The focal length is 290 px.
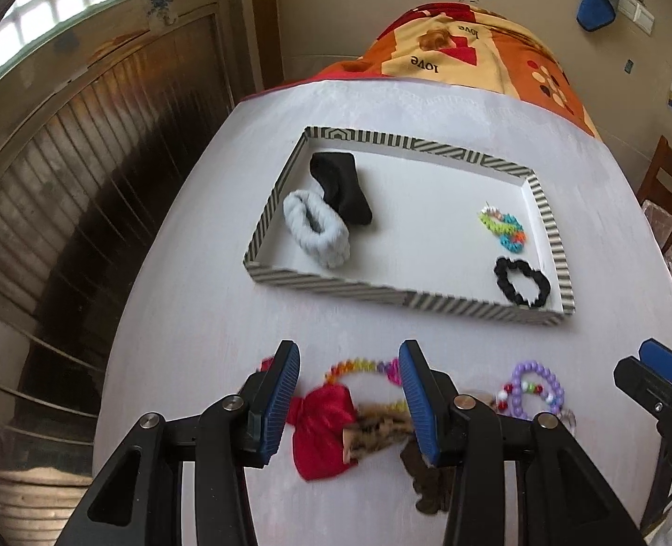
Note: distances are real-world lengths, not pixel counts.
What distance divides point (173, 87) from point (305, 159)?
30.7 centimetres

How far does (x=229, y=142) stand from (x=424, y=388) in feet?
1.426

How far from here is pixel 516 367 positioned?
22.1 cm

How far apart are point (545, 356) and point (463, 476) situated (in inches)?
10.34

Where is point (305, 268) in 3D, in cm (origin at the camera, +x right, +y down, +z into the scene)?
(-3.1, -0.4, 28.4)

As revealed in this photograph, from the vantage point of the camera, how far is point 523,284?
0.888ft

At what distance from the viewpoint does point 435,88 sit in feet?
1.282

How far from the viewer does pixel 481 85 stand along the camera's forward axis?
0.381m

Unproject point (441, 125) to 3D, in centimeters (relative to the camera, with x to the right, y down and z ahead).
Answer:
(15.7, -22.6, 37.7)

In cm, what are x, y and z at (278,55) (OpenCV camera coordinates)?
(-17.1, -61.5, 63.7)

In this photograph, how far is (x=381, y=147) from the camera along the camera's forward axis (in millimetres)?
366

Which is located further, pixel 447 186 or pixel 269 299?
pixel 447 186

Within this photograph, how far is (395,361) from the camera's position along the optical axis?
0.748ft

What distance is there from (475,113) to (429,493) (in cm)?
50.0

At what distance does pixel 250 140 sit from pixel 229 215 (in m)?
0.151

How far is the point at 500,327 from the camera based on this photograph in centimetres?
24.9

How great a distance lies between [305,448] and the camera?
0.188 meters

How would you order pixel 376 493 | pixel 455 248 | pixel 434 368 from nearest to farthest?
1. pixel 376 493
2. pixel 434 368
3. pixel 455 248

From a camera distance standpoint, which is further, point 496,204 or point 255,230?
point 496,204

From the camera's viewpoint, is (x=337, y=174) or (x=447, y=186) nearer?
(x=337, y=174)

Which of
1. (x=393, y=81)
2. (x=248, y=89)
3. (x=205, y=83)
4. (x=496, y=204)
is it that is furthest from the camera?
(x=248, y=89)

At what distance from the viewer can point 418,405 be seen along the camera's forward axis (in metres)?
0.084

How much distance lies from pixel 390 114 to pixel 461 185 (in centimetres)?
15.6
